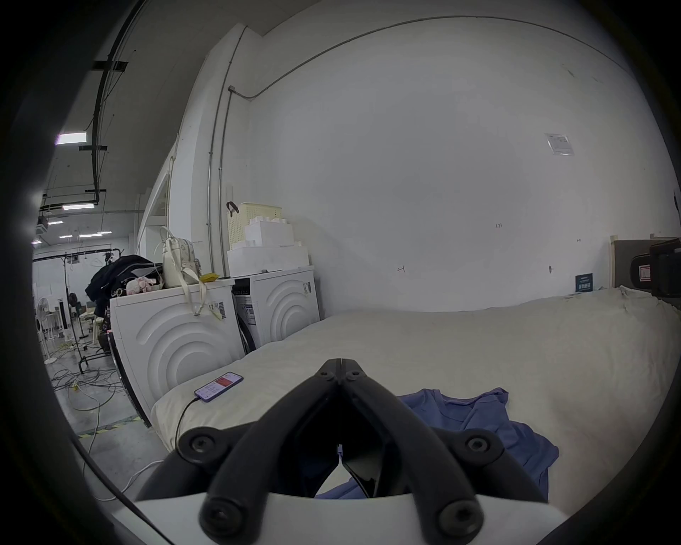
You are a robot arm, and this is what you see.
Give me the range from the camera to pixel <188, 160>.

135 cm

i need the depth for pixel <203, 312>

69 cm

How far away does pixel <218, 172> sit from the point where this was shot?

158 cm

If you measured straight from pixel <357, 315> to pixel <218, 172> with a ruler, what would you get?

185 cm

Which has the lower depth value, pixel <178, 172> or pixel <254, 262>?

pixel <254, 262>

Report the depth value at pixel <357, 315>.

121 cm

